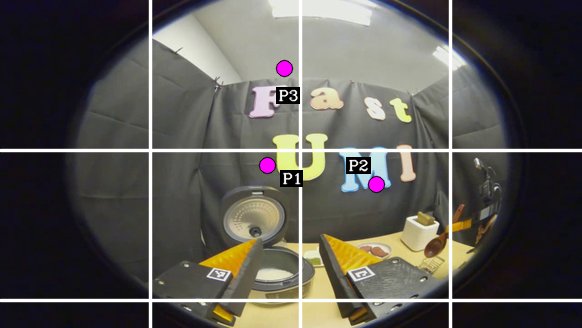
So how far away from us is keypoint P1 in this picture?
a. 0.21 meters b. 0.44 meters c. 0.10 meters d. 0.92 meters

d

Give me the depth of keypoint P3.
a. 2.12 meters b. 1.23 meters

a

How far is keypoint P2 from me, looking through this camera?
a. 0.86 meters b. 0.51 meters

a

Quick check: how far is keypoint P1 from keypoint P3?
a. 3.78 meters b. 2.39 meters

b

